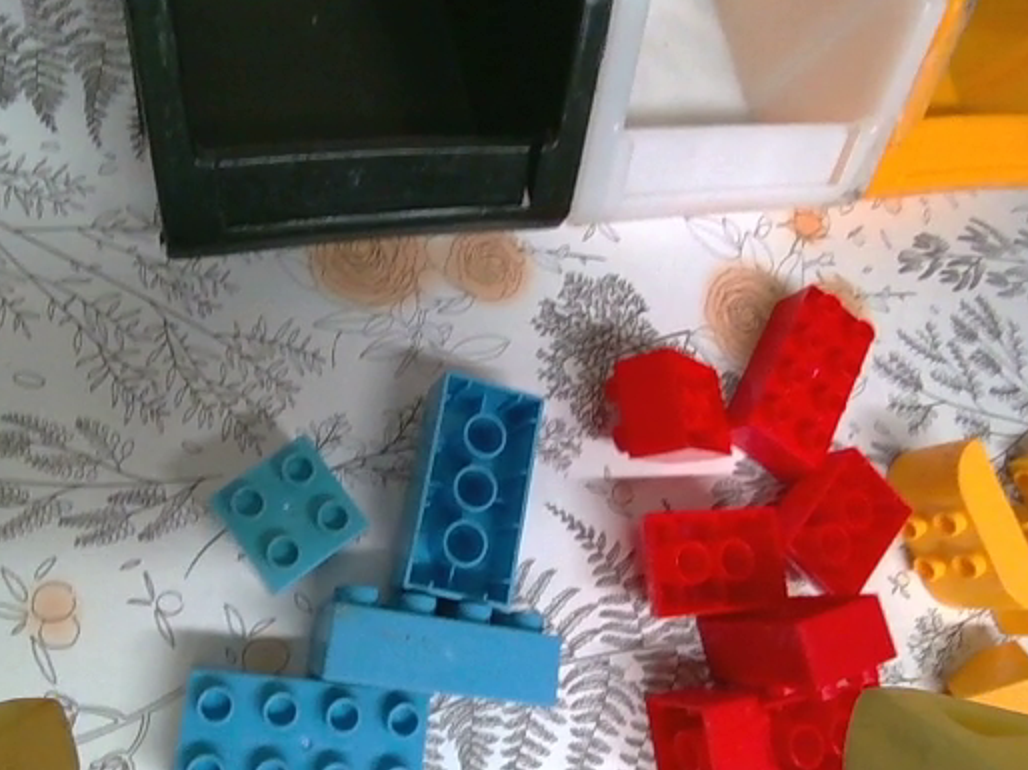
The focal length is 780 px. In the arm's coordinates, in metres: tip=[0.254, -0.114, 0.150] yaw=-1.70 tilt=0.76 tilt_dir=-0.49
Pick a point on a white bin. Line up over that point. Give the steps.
White bin: pixel (755, 81)
Going straight down, the gripper lands at: (315, 682)
Offset right in the picture: about 0.168 m
Offset up in the picture: about 0.221 m
Picture right, in the arm's axes = (cos(yaw), sin(yaw)) = (cos(-1.70), sin(-1.70)) = (-0.129, -0.992)
Picture up, in the arm's axes = (-sin(yaw), cos(yaw)) = (0.992, -0.129)
Move = offset right * picture right + offset up * picture up = 0.168 * (-0.129, -0.992) + 0.221 * (0.992, -0.129) = (0.198, -0.195) m
New position = tip + move = (0.254, -0.114) + (0.198, -0.195) = (0.452, -0.309) m
Distance to move = sqrt(0.198^2 + (-0.195)^2) = 0.278 m
Lined up before moving (within 0.02 m)? 0.278 >= 0.02, so no
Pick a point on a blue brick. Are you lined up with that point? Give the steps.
Blue brick: pixel (267, 741)
Going straight down, the gripper lands at: (315, 682)
Offset right in the picture: about -0.012 m
Offset up in the picture: about -0.015 m
Picture right, in the arm's axes = (cos(yaw), sin(yaw)) = (cos(-1.70), sin(-1.70)) = (-0.129, -0.992)
Picture up, in the arm's axes = (-sin(yaw), cos(yaw)) = (0.992, -0.129)
Move = offset right * picture right + offset up * picture up = -0.012 * (-0.129, -0.992) + (-0.015) * (0.992, -0.129) = (-0.013, 0.014) m
New position = tip + move = (0.254, -0.114) + (-0.013, 0.014) = (0.241, -0.100) m
Distance to move = sqrt((-0.013)^2 + 0.014^2) = 0.019 m
Lined up (within 0.02 m)? 0.019 < 0.02, so yes
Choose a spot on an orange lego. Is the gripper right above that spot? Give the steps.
Orange lego: pixel (973, 557)
Going straight down, the gripper lands at: (315, 682)
Offset right in the picture: about 0.223 m
Offset up in the picture: about 0.034 m
Picture right, in the arm's axes = (cos(yaw), sin(yaw)) = (cos(-1.70), sin(-1.70)) = (-0.129, -0.992)
Picture up, in the arm's axes = (-sin(yaw), cos(yaw)) = (0.992, -0.129)
Move = offset right * picture right + offset up * picture up = 0.223 * (-0.129, -0.992) + 0.034 * (0.992, -0.129) = (0.005, -0.226) m
New position = tip + move = (0.254, -0.114) + (0.005, -0.226) = (0.259, -0.340) m
Distance to move = sqrt(0.005^2 + (-0.226)^2) = 0.226 m
Lined up (within 0.02 m)? 0.226 >= 0.02, so no
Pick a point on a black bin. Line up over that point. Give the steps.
Black bin: pixel (329, 101)
Going straight down, the gripper lands at: (315, 682)
Offset right in the picture: about 0.002 m
Offset up in the picture: about 0.182 m
Picture right, in the arm's axes = (cos(yaw), sin(yaw)) = (cos(-1.70), sin(-1.70)) = (-0.129, -0.992)
Picture up, in the arm's axes = (-sin(yaw), cos(yaw)) = (0.992, -0.129)
Move = offset right * picture right + offset up * picture up = 0.002 * (-0.129, -0.992) + 0.182 * (0.992, -0.129) = (0.180, -0.025) m
New position = tip + move = (0.254, -0.114) + (0.180, -0.025) = (0.434, -0.139) m
Distance to move = sqrt(0.180^2 + (-0.025)^2) = 0.182 m
Lined up before moving (within 0.02 m)? 0.182 >= 0.02, so no
